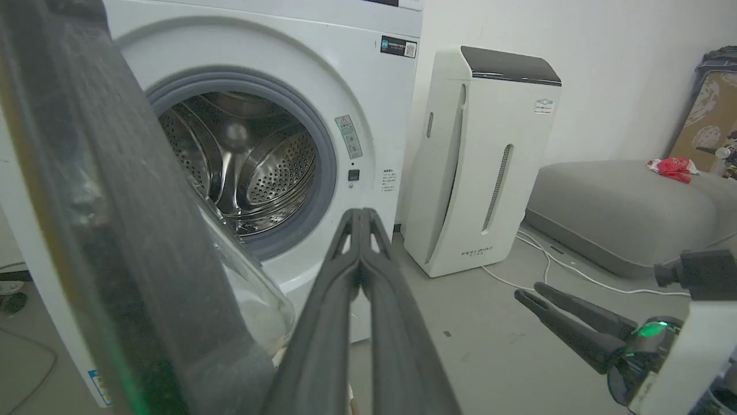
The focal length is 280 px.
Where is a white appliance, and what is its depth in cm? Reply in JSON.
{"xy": [495, 88], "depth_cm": 72.9}
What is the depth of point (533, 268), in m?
1.12
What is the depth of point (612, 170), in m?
1.34
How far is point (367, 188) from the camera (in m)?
0.56
